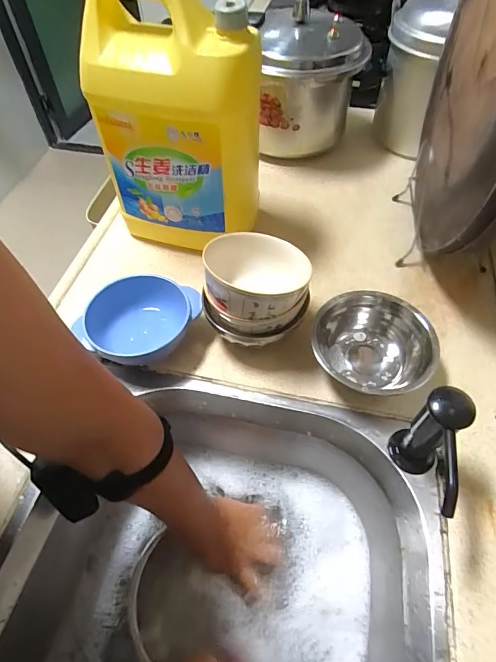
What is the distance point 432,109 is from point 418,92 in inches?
3.50

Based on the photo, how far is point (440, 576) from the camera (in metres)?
0.360

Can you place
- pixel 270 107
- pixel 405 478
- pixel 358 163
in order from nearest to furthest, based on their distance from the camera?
1. pixel 405 478
2. pixel 270 107
3. pixel 358 163

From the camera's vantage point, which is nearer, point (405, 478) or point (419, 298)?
point (405, 478)

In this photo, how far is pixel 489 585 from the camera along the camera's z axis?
349 mm

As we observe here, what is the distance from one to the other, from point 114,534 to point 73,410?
0.285 meters

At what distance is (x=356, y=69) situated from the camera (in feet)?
1.962

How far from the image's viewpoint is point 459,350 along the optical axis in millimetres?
489

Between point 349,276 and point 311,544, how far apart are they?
33.7 cm

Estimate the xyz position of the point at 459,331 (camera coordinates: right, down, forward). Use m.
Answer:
(0.262, 0.000, 0.506)

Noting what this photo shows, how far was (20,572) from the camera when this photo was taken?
0.378 m

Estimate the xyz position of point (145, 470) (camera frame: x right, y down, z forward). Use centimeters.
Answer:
(-8.9, 12.2, 35.6)

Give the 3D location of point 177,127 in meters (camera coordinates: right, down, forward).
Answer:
(-0.076, -0.220, 0.442)

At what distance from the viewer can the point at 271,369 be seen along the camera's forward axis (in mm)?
474

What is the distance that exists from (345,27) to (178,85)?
1.152 ft

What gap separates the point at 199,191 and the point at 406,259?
30.0cm

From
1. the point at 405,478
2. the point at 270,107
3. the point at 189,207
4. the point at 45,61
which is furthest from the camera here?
the point at 45,61

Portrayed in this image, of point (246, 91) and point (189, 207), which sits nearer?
point (246, 91)

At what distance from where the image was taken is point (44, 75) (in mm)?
2034

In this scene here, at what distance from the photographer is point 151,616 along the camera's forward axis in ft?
1.460

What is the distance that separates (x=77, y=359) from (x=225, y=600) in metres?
0.343

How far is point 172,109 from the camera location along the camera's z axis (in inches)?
16.73

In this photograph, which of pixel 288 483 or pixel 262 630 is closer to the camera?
pixel 262 630
